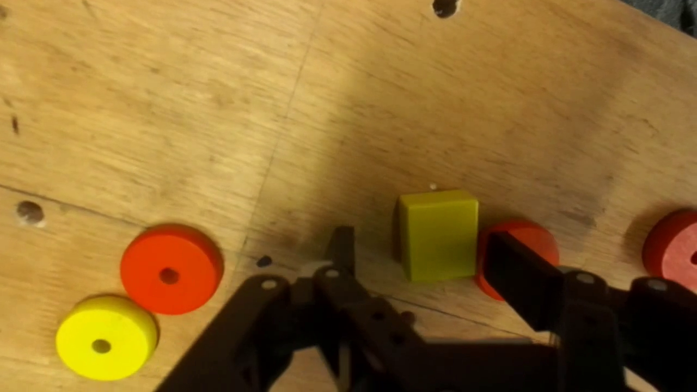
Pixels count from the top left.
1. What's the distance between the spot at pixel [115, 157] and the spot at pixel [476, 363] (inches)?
5.5
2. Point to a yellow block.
[440, 236]
